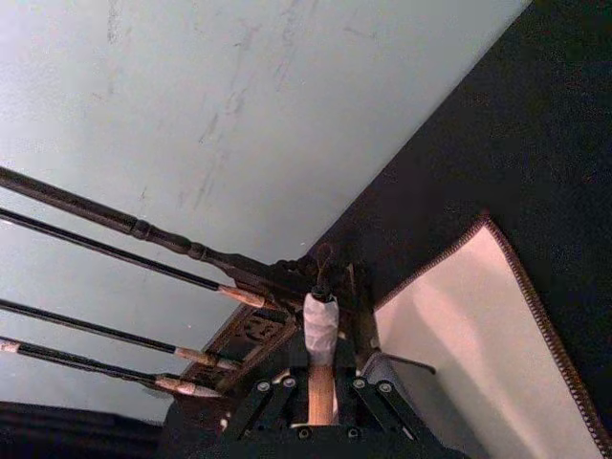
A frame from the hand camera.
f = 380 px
<question>Report the depth value at pixel (172, 216).</question>
<answer>46.9 centimeters</answer>
<question>How far is pixel (469, 347) from me, looking through this camera?</question>
<answer>23.2 centimeters</answer>
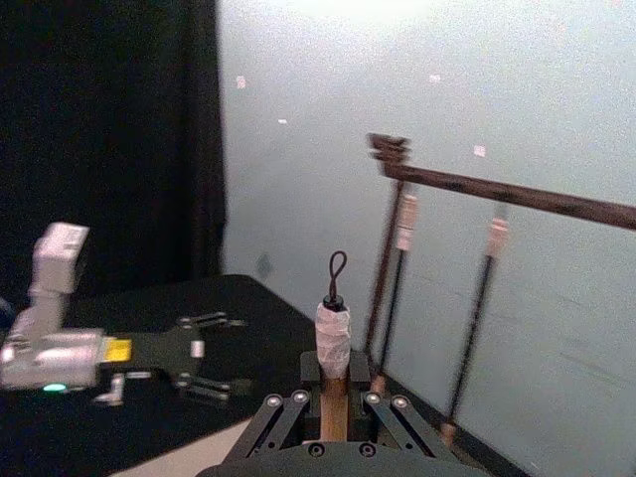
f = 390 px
<question>Report the depth value at pixel (578, 110).</question>
<answer>37.5 centimeters</answer>
<question>How far is the grey end cap @ (335, 333) from me, looking through this camera?</question>
<answer>13.9 centimeters</answer>
